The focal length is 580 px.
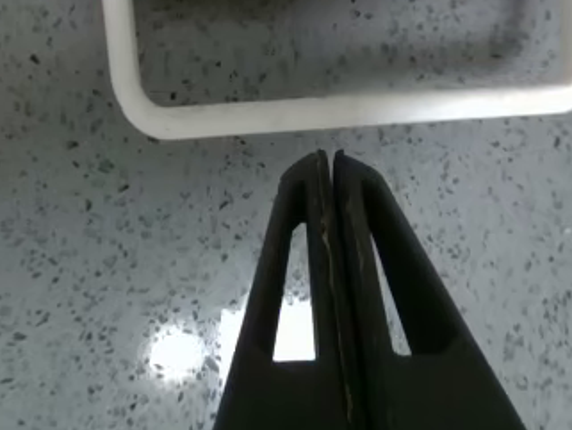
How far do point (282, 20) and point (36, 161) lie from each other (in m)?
0.100

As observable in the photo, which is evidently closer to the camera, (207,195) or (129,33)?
(129,33)

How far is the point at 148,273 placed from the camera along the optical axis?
21.1 cm

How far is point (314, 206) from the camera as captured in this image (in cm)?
10.7

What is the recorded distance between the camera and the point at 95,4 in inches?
7.64

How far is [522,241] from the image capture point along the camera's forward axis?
22.7cm

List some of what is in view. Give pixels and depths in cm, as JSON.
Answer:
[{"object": "handle", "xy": [346, 109], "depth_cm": 16.6}]

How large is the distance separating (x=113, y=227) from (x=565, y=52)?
0.533 feet

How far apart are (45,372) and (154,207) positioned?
2.86 inches

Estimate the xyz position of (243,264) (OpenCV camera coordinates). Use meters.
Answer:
(-0.016, 0.018, 0.215)

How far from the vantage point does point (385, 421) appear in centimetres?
7.0

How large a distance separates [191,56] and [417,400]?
0.158 meters

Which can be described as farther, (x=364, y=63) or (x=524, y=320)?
(x=524, y=320)

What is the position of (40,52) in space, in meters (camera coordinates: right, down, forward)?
(-0.084, -0.056, 0.194)

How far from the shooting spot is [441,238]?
8.77 inches

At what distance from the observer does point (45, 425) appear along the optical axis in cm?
21.4

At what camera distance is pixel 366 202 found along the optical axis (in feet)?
0.358

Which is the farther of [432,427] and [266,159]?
[266,159]
